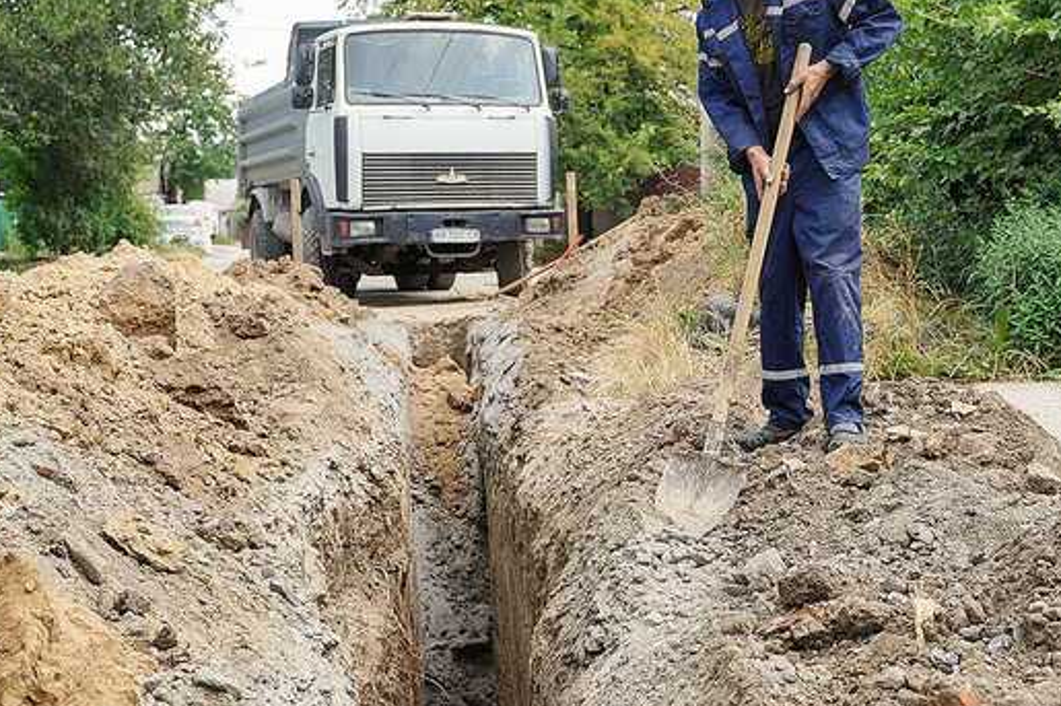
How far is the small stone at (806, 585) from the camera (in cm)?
337.5
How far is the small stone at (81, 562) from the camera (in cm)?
333.3
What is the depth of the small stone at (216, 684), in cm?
307.2
